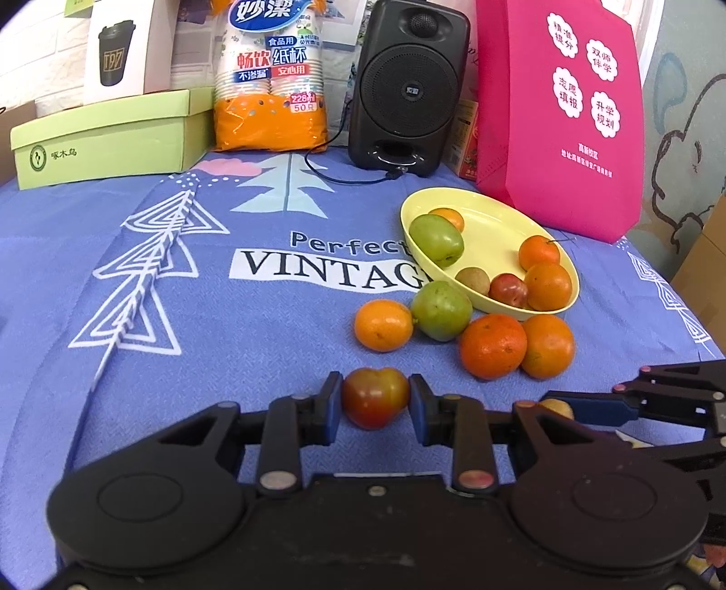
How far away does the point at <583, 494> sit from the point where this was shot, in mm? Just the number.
49
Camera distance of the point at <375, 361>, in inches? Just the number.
7.6
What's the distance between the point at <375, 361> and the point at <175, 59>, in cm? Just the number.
50.0
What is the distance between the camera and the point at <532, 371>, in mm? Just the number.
195
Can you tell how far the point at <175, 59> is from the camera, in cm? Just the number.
33.4
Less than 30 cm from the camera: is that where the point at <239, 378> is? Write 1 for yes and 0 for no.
1
